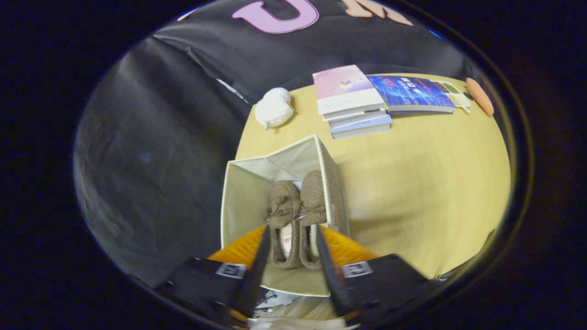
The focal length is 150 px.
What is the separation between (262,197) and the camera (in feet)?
1.18

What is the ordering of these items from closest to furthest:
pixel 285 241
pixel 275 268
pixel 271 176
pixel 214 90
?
pixel 275 268, pixel 285 241, pixel 271 176, pixel 214 90

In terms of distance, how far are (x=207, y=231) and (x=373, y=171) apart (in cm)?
65.1

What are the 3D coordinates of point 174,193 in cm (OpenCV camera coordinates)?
(-44.6, 9.5, 40.6)

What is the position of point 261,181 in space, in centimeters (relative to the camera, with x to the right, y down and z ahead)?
(-8.8, 3.0, 36.9)

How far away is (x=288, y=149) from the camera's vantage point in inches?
9.56

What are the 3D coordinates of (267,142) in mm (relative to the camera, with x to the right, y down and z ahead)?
(-103, -116, 514)

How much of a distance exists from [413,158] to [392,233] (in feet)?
0.66

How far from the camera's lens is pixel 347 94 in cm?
31.6

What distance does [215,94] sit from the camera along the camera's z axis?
574mm

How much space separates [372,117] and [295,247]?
0.38 meters

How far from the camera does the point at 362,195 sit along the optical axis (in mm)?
308

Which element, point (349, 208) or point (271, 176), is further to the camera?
point (271, 176)

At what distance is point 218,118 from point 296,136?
0.44m

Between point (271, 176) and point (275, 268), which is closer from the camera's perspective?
point (275, 268)

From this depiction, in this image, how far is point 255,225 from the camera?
313 millimetres

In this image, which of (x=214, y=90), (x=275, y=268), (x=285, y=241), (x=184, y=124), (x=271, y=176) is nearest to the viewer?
(x=275, y=268)

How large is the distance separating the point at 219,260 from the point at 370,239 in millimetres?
298

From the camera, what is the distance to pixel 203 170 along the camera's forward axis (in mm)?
536

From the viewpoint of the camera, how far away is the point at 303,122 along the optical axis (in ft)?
1.56

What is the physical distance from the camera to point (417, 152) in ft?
0.90

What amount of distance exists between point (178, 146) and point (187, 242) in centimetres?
42.4

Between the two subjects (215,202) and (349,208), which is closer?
(349,208)
